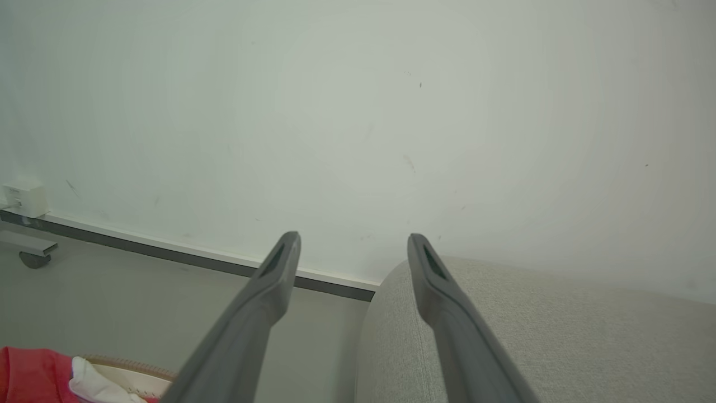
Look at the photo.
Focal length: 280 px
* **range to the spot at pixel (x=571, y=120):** 56 cm
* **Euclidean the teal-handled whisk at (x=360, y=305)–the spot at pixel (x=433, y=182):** not found
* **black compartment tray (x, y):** not in frame
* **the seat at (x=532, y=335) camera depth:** 31 cm
